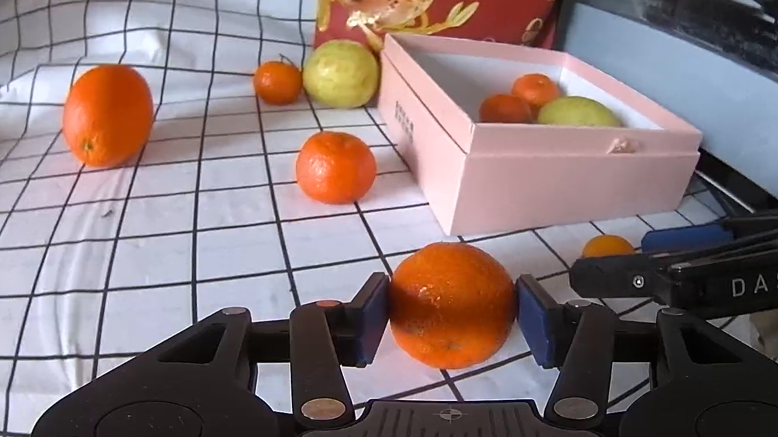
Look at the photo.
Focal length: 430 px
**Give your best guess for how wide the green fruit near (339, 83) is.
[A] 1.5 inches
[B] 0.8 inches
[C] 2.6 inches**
C

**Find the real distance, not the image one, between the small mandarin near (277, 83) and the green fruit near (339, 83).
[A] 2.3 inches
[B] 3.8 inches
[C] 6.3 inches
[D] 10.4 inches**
A

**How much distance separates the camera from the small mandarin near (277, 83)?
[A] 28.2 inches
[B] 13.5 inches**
B

